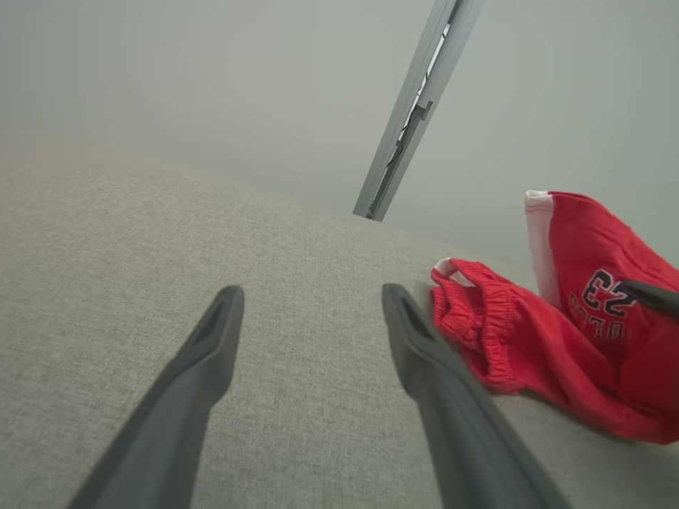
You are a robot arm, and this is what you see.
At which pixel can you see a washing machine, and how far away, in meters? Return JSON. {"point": null, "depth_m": null}
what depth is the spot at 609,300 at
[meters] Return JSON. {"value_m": 0.255}
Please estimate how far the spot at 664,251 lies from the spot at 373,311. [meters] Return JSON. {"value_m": 0.864}
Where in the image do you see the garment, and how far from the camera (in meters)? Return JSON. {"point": [573, 339], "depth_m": 0.250}
